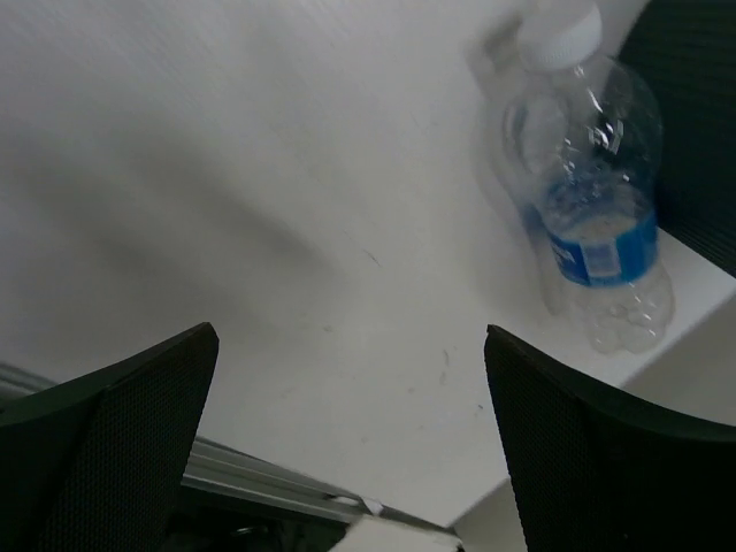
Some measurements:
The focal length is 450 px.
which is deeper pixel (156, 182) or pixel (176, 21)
pixel (156, 182)
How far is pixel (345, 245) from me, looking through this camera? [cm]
approx. 24.1 cm
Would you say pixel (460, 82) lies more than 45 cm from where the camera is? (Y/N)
N
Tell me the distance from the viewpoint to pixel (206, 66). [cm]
approx. 17.1 cm
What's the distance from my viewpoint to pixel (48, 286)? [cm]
approx. 19.4 cm
